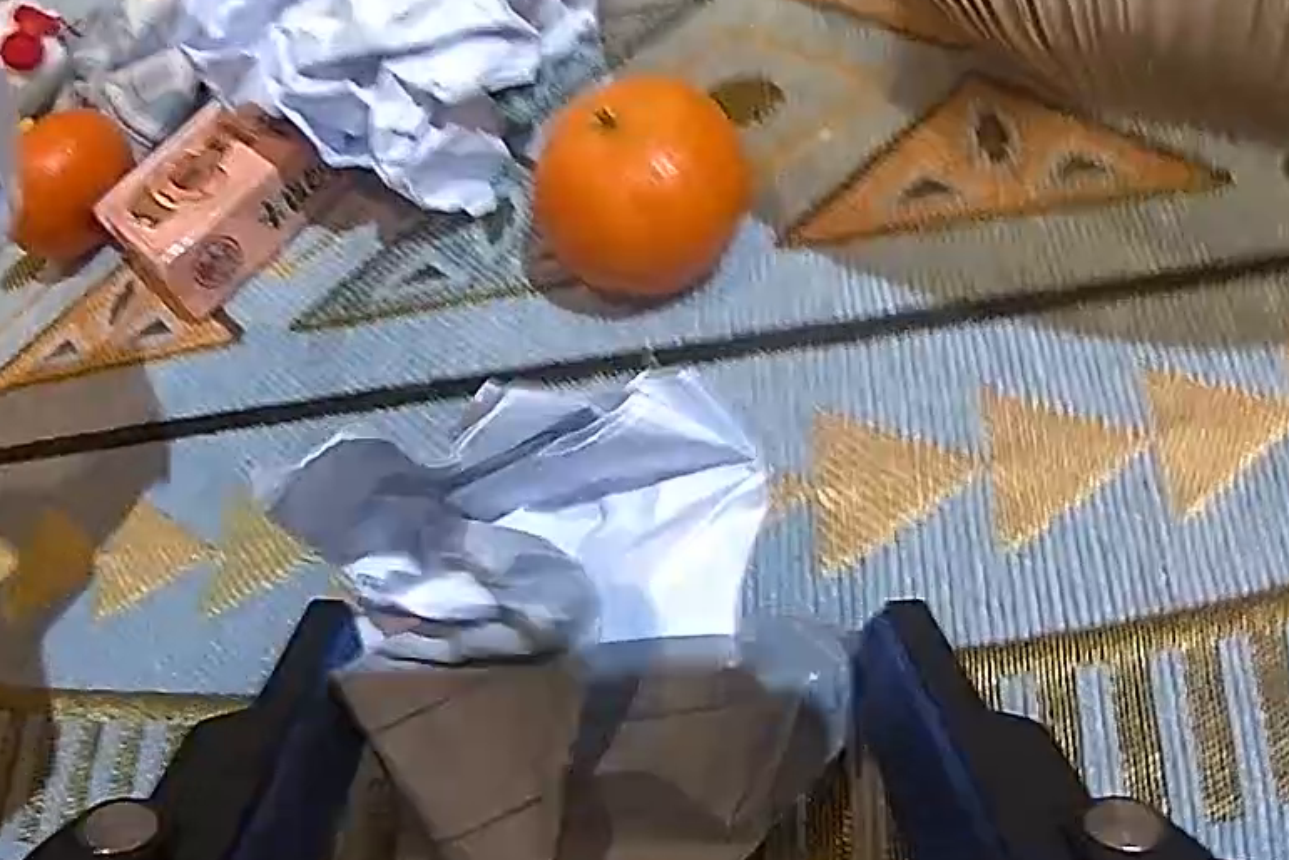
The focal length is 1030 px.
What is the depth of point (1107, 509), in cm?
13.7
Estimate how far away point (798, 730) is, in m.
0.12
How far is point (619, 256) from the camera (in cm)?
17.3
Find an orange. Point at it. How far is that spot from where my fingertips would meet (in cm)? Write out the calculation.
Where the fingertips would meet: at (615, 623), depth ≈ 12.9 cm
Orange: at (646, 188), depth ≈ 17.0 cm
Ahead = object depth − fingertip depth = 17.0 − 12.9 = 4.1 cm
Right of the fingertips ≈ 0.5 cm
Down from the fingertips ≈ -6.2 cm
Distance = √(ahead² + right² + down²) = √(4.1² + 0.5² + (-6.2)²) = 7.4 cm
